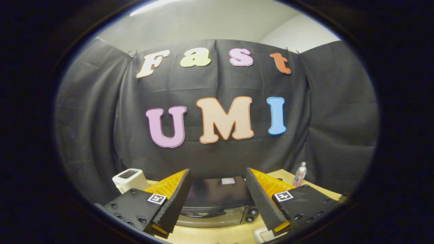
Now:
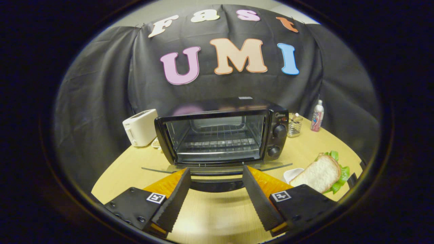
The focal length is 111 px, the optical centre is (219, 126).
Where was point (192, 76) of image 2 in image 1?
[177, 141]
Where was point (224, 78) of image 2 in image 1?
[210, 145]
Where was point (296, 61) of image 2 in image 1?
[284, 116]
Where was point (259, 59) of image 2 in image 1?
[247, 123]
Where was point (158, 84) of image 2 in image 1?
[143, 140]
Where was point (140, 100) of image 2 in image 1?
[126, 154]
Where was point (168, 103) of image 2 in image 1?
[153, 161]
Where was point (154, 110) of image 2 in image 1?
[141, 172]
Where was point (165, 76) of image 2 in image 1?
[151, 134]
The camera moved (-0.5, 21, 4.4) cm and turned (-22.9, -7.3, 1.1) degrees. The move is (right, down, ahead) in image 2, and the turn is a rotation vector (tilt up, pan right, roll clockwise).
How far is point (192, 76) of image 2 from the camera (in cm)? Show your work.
Match in image 1: (177, 141)
Lens distortion: too large to triangulate
Depth ≈ 64.3 cm
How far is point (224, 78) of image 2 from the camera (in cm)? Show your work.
Match in image 1: (210, 145)
Lens distortion: too large to triangulate
Depth ≈ 64.2 cm
